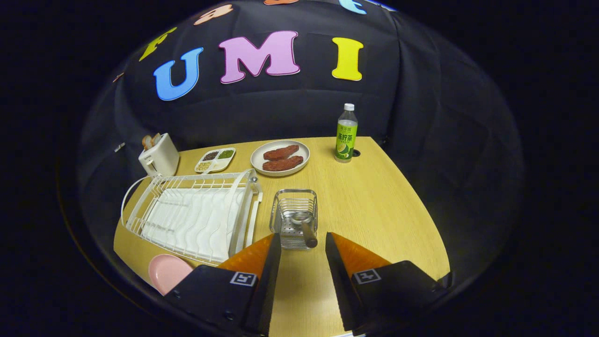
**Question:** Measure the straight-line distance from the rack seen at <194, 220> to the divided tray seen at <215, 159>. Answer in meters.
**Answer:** Approximately 0.315 meters

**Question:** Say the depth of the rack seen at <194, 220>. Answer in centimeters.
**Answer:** Approximately 29.8 centimeters

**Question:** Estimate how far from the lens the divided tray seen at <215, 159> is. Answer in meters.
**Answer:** Approximately 0.532 meters

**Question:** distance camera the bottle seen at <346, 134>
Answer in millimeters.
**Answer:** Approximately 431 millimeters

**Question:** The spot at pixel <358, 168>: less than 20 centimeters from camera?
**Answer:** Nope

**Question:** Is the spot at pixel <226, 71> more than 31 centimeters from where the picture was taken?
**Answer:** Yep

